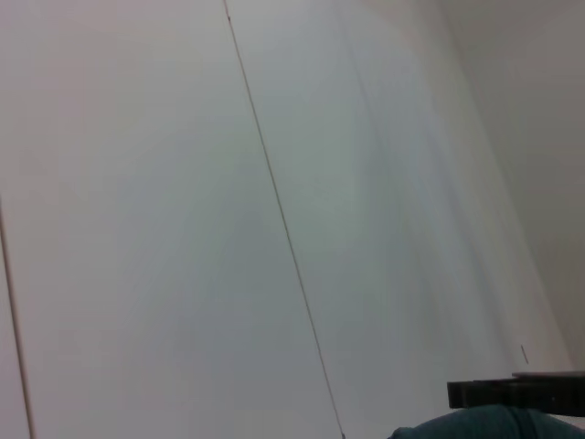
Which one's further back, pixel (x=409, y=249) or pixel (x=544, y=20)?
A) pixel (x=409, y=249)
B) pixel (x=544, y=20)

B

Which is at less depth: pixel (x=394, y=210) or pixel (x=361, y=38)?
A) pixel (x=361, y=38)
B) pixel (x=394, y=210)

B

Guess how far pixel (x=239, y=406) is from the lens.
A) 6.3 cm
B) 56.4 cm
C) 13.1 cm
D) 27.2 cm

B

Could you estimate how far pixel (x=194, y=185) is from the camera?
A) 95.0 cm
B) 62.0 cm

B

